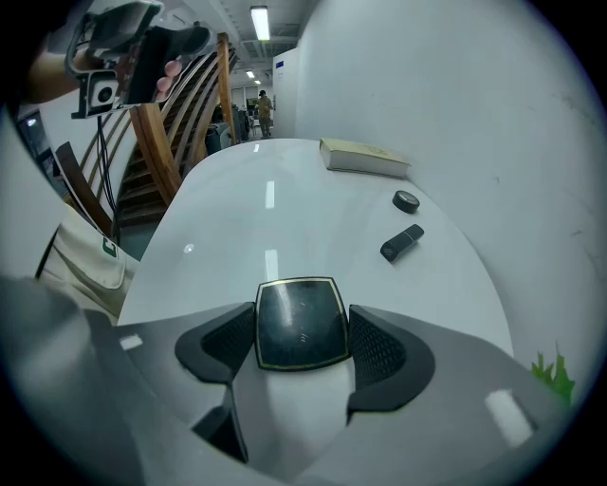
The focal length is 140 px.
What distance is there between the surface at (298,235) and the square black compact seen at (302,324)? 104 millimetres
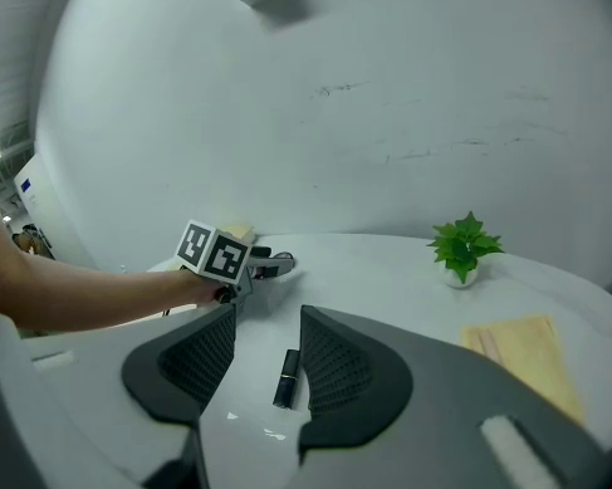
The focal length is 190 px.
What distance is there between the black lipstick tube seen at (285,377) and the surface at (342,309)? 135 millimetres
